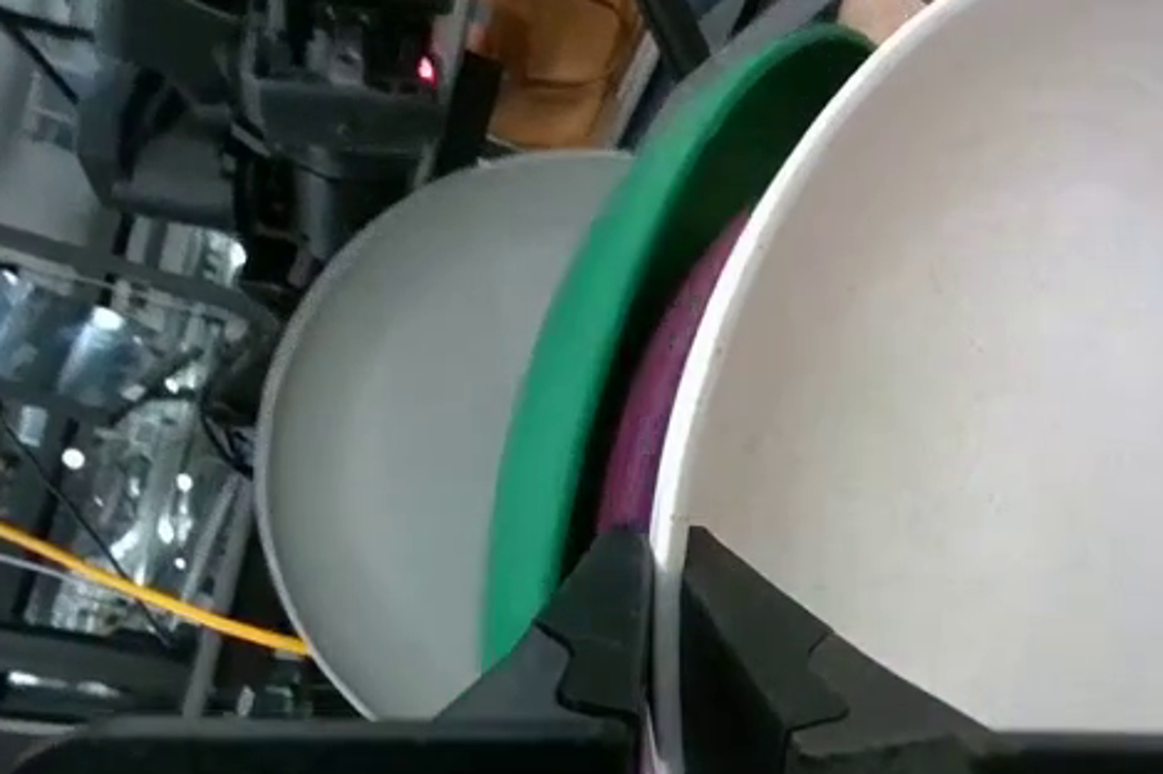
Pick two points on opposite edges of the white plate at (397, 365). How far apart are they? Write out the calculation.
Real span ≈ 21.4 cm
Opposite edges: (330, 675), (477, 170)
Span in pixels = √((477 − 330)² + (675 − 170)²) = 526 px
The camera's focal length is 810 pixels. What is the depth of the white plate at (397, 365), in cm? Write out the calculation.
Distance = focal length × real span / span in pixels = 810 × 21.4 / 526 = 33.0 cm
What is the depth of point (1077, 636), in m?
0.15
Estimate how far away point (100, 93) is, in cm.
31.1
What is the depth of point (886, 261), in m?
0.13
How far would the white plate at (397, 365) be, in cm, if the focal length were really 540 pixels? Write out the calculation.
Distance = focal length × real span / span in pixels = 540 × 21.4 / 526 = 22.0 cm
